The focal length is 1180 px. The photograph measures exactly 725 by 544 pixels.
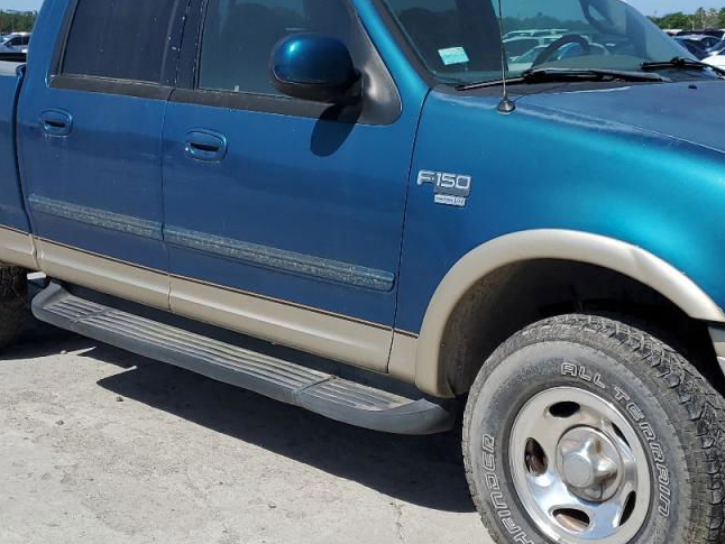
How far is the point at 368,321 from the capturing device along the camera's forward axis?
387 cm

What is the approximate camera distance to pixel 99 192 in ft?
15.7

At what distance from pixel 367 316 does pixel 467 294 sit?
1.38 feet

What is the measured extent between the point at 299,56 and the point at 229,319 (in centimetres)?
114

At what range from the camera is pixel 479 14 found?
4151 mm

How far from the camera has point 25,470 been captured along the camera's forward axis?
4581mm

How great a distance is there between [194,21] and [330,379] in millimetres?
1493

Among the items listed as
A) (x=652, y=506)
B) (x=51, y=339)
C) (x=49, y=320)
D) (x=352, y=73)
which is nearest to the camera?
(x=652, y=506)

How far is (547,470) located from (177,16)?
229 centimetres

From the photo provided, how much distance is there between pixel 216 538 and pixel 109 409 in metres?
1.48

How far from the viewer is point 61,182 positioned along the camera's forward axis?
4.99 m

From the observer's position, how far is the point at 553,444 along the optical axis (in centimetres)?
349

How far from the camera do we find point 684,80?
419cm

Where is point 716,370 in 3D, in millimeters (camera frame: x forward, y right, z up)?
(3339, 1016, -284)

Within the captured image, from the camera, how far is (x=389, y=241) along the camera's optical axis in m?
3.74

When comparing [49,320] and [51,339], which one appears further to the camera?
[51,339]

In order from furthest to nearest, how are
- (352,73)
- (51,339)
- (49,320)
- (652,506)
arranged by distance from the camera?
(51,339), (49,320), (352,73), (652,506)

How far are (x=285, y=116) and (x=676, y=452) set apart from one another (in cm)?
177

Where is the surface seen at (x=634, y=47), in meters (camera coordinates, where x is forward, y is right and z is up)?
(4.43, 1.03, 0.85)

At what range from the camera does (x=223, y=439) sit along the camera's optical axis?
492 centimetres

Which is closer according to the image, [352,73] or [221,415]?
[352,73]

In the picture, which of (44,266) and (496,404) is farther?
(44,266)

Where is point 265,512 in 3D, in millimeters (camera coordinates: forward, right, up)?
(4193, -341, -847)
